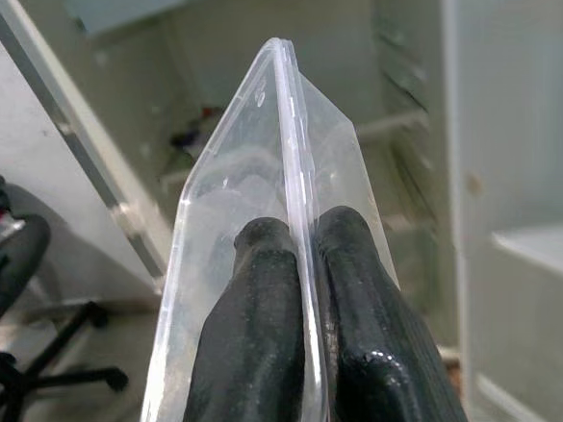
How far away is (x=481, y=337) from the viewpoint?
0.416 metres

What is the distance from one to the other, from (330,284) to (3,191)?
3.755 ft

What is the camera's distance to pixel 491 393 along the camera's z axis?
18.14 inches

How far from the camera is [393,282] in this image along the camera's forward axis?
0.221 ft

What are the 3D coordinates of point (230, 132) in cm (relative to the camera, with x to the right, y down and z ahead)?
(-2.2, -3.4, 17.0)

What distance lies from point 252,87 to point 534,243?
0.293 m

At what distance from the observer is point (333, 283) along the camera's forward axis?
69 mm

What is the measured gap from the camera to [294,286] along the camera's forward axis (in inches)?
2.60

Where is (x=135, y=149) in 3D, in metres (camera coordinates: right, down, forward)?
(-0.189, -0.079, 0.498)

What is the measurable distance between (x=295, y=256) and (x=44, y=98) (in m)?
0.444

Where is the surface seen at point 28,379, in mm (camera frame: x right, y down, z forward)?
(-662, 441, 998)

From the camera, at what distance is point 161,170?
0.542 m

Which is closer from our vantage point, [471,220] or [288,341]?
[288,341]

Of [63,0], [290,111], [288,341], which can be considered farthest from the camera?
[63,0]

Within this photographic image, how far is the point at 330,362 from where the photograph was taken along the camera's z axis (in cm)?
6.4

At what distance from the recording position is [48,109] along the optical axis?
41.7 centimetres

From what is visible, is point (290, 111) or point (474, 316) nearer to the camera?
point (290, 111)

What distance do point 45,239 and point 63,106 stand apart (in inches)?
25.34

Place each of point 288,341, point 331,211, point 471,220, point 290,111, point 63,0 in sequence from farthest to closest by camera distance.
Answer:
point 63,0, point 471,220, point 290,111, point 331,211, point 288,341

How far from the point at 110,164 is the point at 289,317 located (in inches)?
18.03

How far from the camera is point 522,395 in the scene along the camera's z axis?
43.4 cm

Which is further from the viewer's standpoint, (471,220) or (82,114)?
(82,114)
